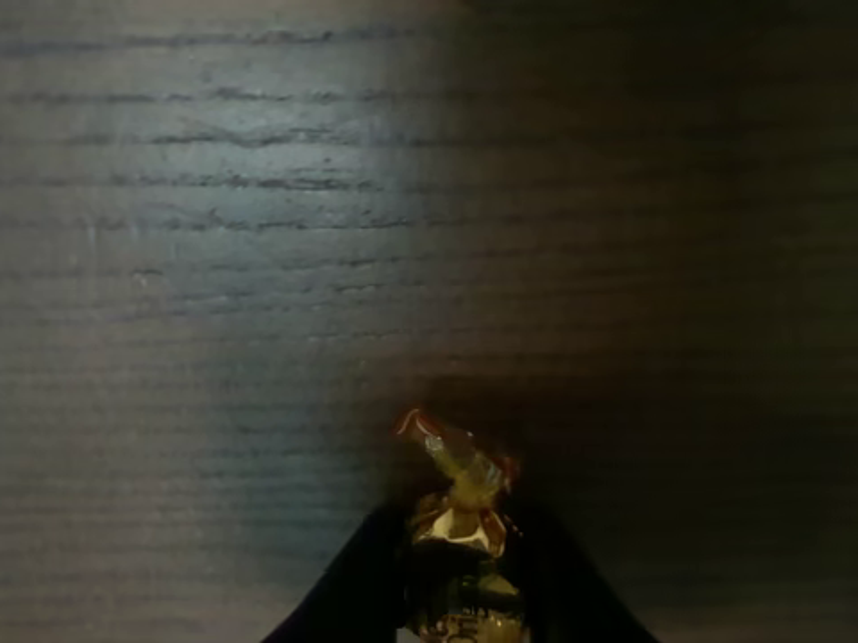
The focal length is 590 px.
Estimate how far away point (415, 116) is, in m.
0.08
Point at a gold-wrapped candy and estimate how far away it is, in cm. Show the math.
Position in the image: (467, 601)
Edge pixels: (410, 529), (506, 523)
Span in the image = sqrt((506 - 410)^2 + (529 - 523)^2) = 96 px
True span: about 1.3 cm
Depth = focal length * true span / span in the image = 590 * 1.3 / 96 = 8.0 cm
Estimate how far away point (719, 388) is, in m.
0.09
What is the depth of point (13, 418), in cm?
9.0
